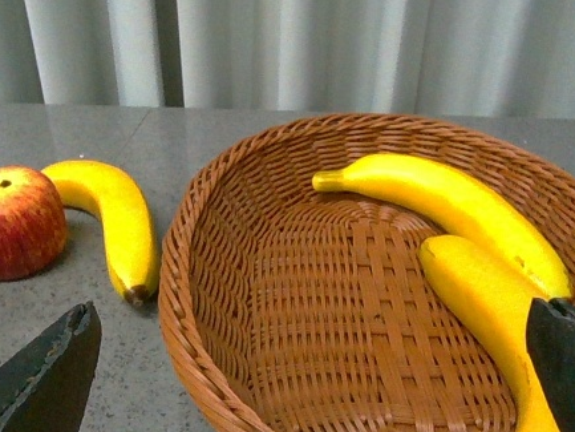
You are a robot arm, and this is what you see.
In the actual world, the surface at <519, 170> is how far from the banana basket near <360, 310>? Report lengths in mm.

They're about 159mm apart.

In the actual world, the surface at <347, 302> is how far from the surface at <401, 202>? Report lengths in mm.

They're about 108mm apart.

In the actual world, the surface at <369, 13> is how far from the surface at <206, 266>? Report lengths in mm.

They're about 434mm apart.

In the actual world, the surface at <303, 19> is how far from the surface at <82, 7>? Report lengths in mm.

They're about 261mm apart.

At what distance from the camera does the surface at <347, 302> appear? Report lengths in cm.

32cm or so.

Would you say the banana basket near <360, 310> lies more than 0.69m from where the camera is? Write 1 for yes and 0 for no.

0

